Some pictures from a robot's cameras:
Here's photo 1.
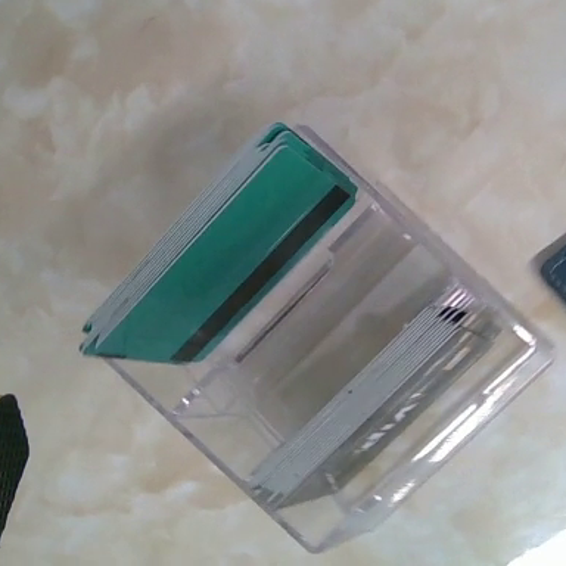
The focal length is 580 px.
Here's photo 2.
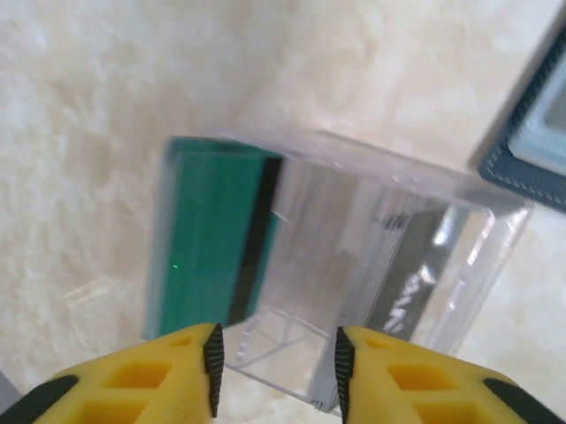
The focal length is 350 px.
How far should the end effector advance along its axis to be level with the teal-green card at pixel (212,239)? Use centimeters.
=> 4.8cm more.
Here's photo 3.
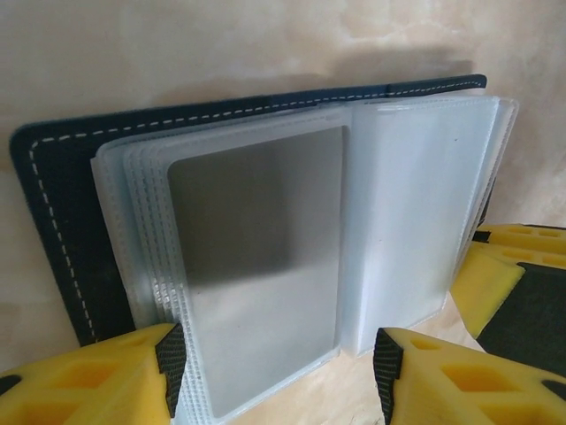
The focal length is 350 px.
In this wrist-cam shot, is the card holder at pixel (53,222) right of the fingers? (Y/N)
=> N
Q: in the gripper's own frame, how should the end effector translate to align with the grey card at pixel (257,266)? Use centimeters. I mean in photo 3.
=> Shift it 0.6cm left and 1.6cm up.
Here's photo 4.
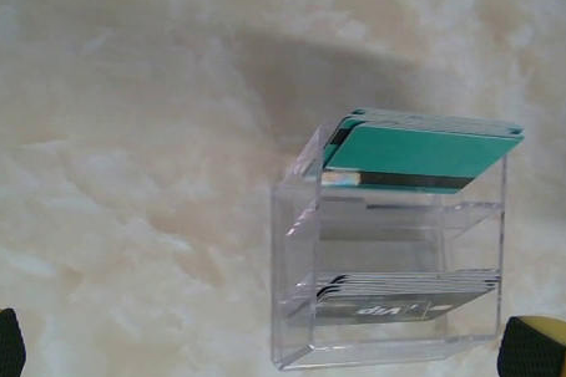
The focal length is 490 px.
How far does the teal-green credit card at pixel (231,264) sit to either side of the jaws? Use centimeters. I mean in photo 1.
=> 2.4cm left, roughly.
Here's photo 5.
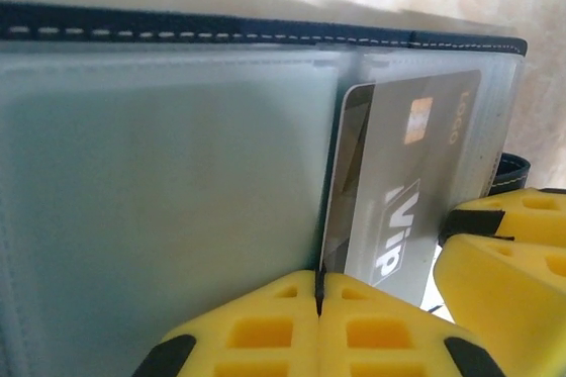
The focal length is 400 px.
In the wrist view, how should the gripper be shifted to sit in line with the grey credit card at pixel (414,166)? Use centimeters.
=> Needs 2.4cm right and 2.4cm up to point at the grey credit card at pixel (414,166).
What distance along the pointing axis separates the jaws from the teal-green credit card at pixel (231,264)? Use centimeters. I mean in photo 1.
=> I'd say 9.1cm.
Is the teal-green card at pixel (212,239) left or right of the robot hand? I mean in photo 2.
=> The teal-green card at pixel (212,239)? left.
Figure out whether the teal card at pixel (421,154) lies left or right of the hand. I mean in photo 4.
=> From what I can see, right.
